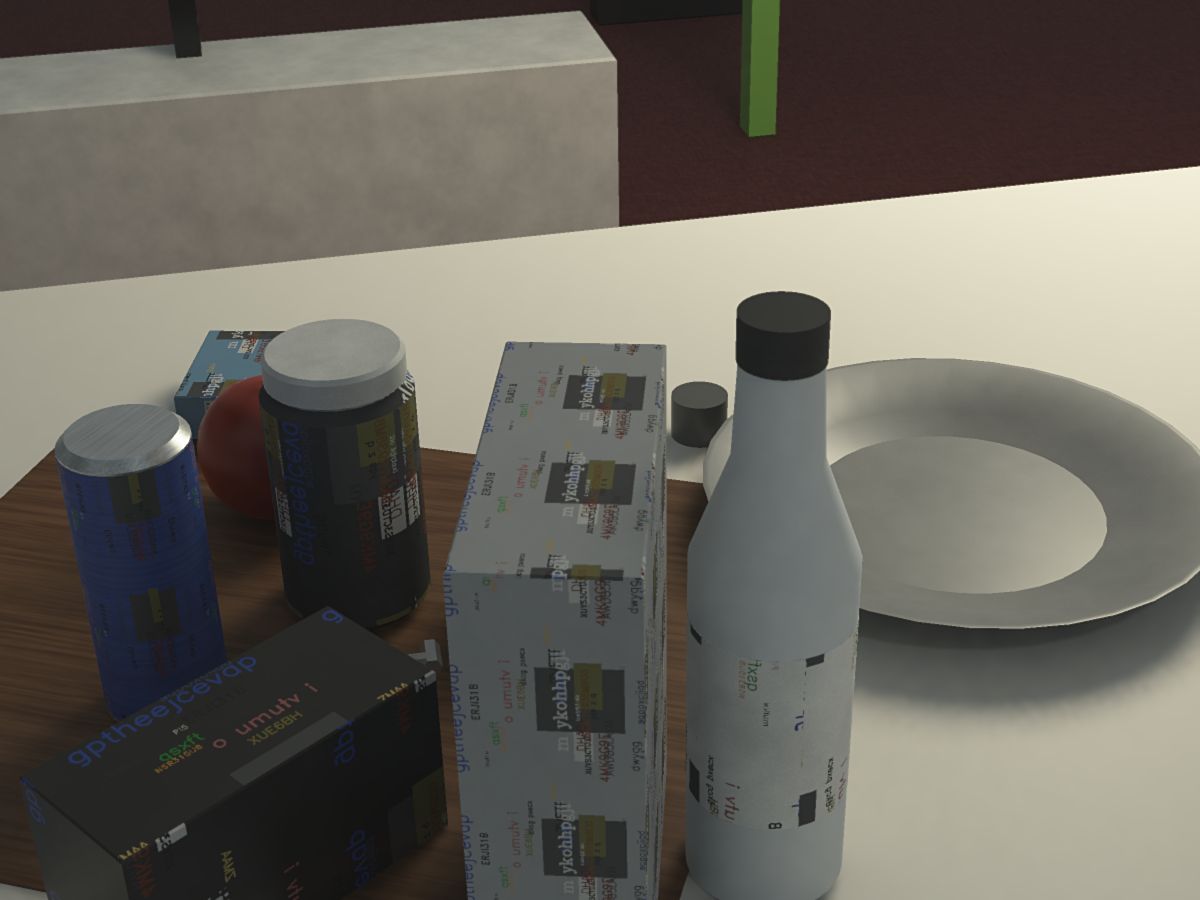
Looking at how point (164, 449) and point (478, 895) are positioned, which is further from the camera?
point (164, 449)

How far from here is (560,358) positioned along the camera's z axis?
0.612 meters

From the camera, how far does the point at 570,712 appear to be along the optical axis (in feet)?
1.710

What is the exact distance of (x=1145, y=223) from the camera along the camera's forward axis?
1194 millimetres

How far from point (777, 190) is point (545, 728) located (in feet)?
8.130

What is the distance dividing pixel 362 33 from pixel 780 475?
2.055m

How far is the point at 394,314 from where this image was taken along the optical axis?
1095mm

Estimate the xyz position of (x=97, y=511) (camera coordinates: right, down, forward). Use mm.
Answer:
(-196, 24, 688)

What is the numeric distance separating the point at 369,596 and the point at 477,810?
0.261 metres

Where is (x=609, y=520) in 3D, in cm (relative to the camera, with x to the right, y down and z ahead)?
(0.3, 2.1, 52.2)

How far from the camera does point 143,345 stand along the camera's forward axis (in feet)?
3.493

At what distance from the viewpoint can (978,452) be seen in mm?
927

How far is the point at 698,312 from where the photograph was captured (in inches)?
42.89

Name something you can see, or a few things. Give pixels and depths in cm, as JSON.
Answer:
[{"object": "box", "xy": [563, 627], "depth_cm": 50.6}, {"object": "bottle", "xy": [772, 626], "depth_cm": 58.7}]

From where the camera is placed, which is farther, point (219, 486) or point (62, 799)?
point (219, 486)

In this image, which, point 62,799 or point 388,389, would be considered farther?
point 388,389

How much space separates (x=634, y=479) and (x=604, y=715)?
0.239 feet

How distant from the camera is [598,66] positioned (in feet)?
7.823
